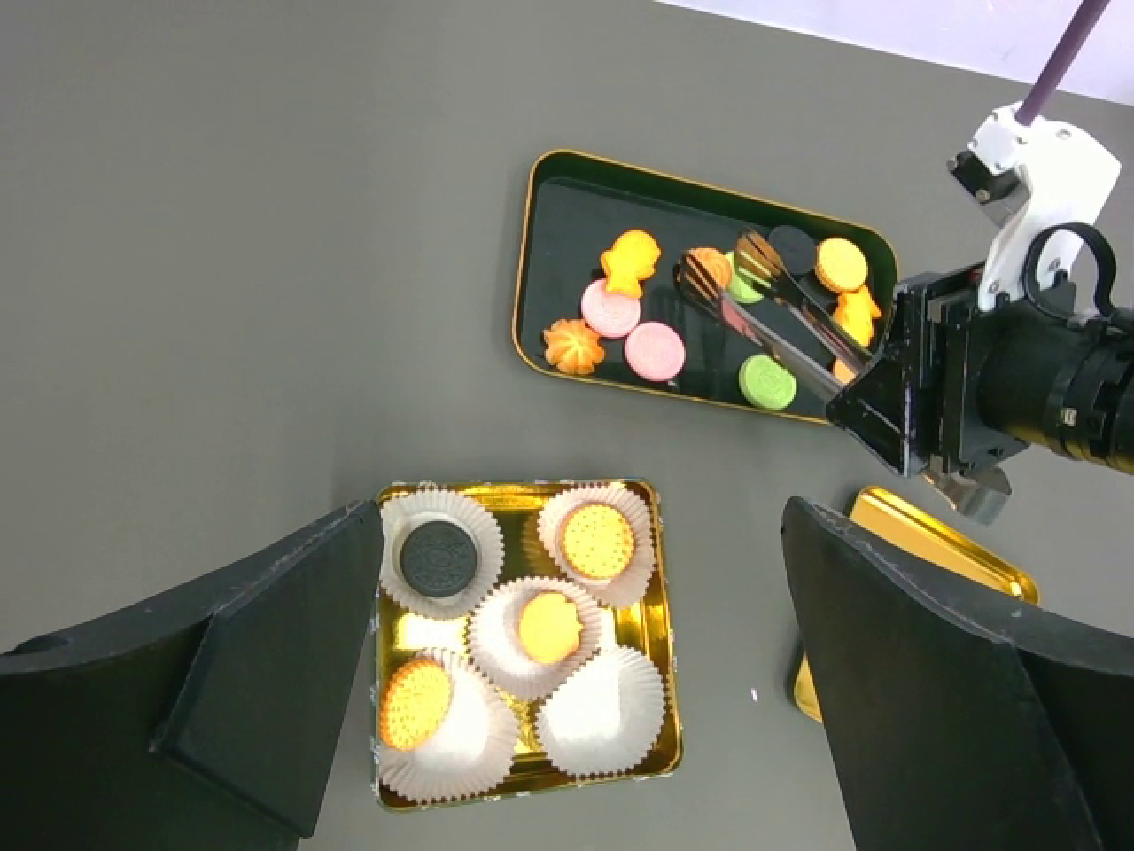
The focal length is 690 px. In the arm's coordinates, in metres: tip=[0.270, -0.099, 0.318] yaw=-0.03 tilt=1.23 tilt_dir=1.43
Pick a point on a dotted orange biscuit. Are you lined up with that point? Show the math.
Dotted orange biscuit: at (415, 704)
Going straight down, the gripper lands at: (449, 612)
Error right in the picture: about -0.016 m
Error up in the picture: about -0.051 m
Picture right, in the arm's axes = (cos(yaw), sin(yaw)) = (cos(-0.03), sin(-0.03)) = (1.000, -0.030)
Picture up, in the arm's axes = (-sin(yaw), cos(yaw)) = (0.030, 1.000)
Move = error right * picture right + error up * picture up = -0.016 * (1.000, -0.030) + (-0.051) * (0.030, 1.000) = (-0.018, -0.051) m
Goal = tip + move = (0.270, -0.099) + (-0.018, -0.051) = (0.252, -0.150) m
Length of the move = sqrt((-0.018)^2 + (-0.051)^2) = 0.054 m
Lined up (within 0.02 m)? 0.054 >= 0.02, so no
